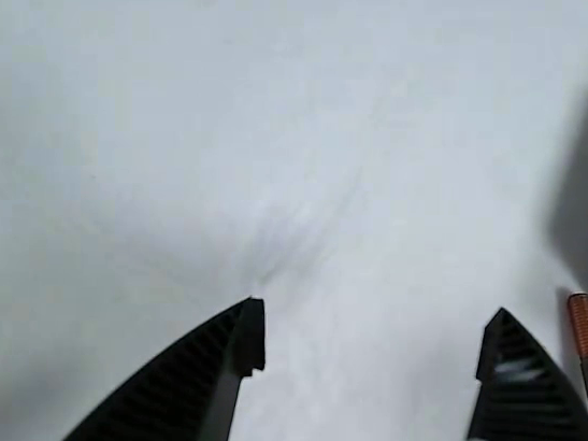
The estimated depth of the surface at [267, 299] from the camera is 0.189m.
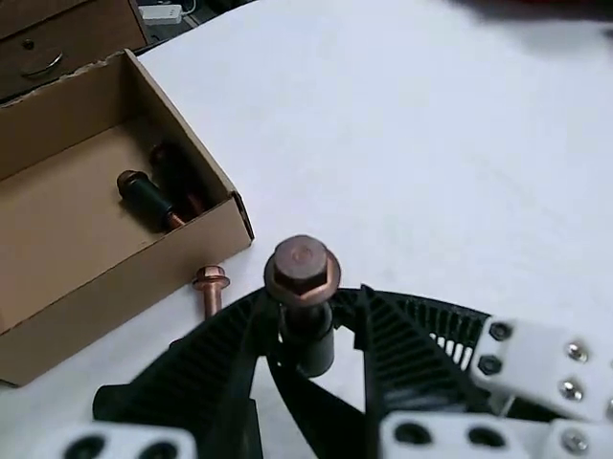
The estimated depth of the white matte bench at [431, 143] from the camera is 0.310m.
